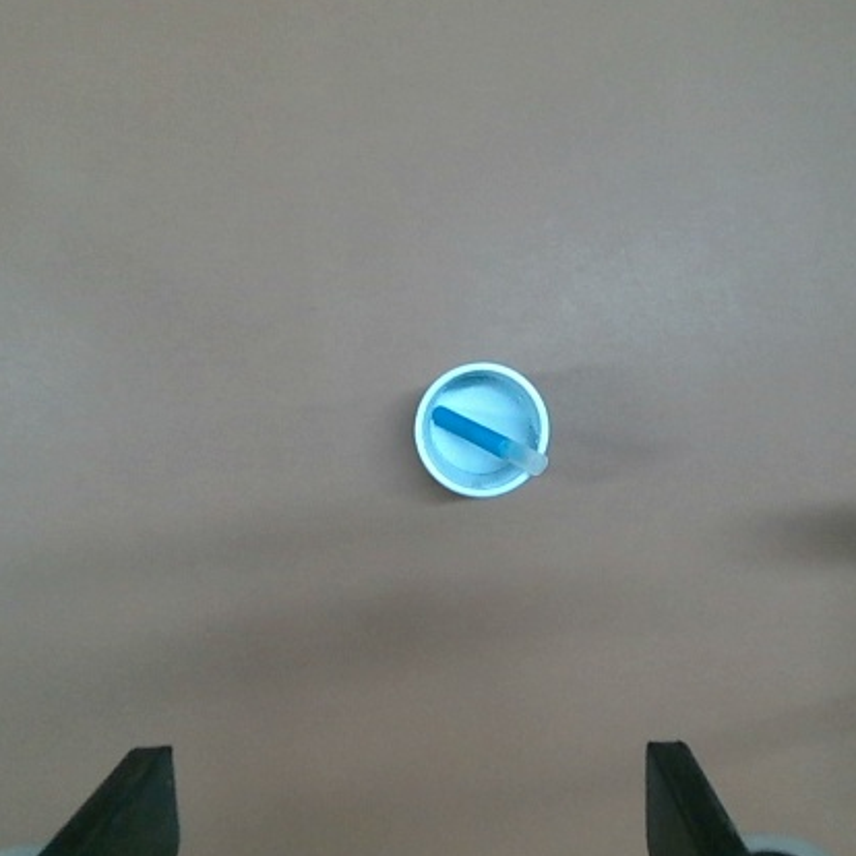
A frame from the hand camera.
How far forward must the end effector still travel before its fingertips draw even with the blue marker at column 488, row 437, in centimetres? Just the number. 43.9
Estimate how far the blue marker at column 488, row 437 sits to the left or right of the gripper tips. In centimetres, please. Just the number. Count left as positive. -3.3
